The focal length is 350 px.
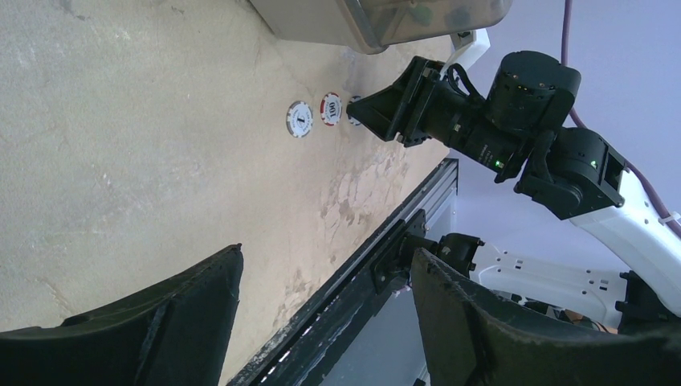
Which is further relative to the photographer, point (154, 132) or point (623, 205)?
point (623, 205)

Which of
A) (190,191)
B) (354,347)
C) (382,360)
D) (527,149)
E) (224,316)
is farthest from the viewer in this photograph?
(382,360)

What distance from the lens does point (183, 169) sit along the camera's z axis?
0.288 m

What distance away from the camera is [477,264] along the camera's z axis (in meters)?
0.546

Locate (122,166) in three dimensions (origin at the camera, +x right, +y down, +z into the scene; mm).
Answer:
(-163, -22, 250)

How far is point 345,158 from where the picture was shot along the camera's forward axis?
1.552 ft

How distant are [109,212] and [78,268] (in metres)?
0.043

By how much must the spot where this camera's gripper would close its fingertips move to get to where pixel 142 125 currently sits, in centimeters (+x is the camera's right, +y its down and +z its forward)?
(-14.3, -7.7, 10.7)

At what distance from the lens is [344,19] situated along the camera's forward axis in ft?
0.833

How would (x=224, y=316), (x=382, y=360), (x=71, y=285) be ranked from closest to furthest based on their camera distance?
(x=224, y=316), (x=71, y=285), (x=382, y=360)

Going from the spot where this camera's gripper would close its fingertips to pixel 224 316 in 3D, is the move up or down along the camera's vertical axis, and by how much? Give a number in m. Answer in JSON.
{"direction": "down", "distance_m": 0.019}

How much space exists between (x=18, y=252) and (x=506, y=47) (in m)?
0.743

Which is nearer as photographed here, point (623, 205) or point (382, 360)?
point (623, 205)

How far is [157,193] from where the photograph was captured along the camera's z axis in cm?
27.5

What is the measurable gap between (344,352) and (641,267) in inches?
16.43

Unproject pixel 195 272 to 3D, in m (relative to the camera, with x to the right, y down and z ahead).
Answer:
(-0.047, 0.024, 0.107)

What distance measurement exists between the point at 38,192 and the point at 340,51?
0.327 meters

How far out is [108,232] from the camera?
25.0 centimetres

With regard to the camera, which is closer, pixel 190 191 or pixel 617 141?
pixel 190 191

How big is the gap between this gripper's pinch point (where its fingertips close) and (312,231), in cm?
30.2

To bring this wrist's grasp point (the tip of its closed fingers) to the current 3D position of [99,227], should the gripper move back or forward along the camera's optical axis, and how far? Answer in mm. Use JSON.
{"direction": "forward", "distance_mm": 97}

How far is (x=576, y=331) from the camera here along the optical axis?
65mm

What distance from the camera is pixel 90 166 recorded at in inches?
9.17

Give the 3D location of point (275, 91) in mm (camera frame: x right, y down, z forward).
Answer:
(-71, -107, 351)

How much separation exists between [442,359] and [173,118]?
0.262m

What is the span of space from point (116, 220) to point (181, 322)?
0.683ft

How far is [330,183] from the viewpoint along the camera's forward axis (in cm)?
45.7
